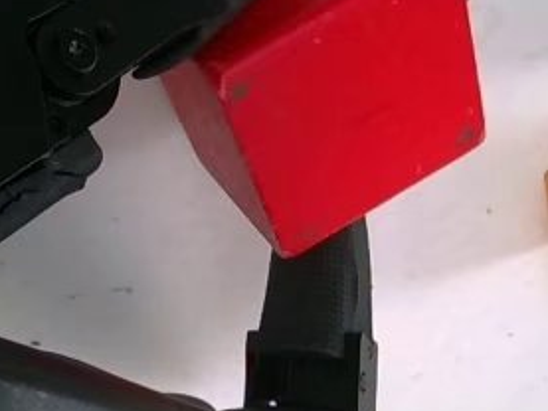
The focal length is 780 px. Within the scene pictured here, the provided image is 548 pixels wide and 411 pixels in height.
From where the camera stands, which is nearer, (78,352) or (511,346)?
(78,352)

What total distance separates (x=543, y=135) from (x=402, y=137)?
0.489 ft

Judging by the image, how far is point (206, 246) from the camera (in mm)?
231

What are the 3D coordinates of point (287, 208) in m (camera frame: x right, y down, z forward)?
(0.002, 0.001, 0.133)

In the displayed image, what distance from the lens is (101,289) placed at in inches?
8.74

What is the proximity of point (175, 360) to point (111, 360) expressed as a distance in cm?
2.4

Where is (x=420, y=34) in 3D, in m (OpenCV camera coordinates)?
(0.023, -0.027, 0.129)

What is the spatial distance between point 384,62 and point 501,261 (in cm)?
20.3

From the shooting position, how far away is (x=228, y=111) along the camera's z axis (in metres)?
0.121

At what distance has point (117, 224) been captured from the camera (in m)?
0.209

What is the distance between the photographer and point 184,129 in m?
0.181

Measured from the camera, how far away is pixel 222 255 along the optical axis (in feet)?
0.778

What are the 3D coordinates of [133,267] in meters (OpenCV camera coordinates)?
(-0.041, 0.018, 0.223)

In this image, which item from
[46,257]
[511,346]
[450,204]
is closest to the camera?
[46,257]

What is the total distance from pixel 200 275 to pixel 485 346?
17.2 centimetres

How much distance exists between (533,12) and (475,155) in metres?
0.050

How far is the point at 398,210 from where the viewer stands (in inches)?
10.33

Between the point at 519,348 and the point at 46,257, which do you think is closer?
the point at 46,257

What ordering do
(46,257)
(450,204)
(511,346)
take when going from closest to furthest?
1. (46,257)
2. (450,204)
3. (511,346)

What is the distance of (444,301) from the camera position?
315 mm

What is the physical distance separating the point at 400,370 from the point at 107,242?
0.171m

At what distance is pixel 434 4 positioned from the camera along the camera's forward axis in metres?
0.127
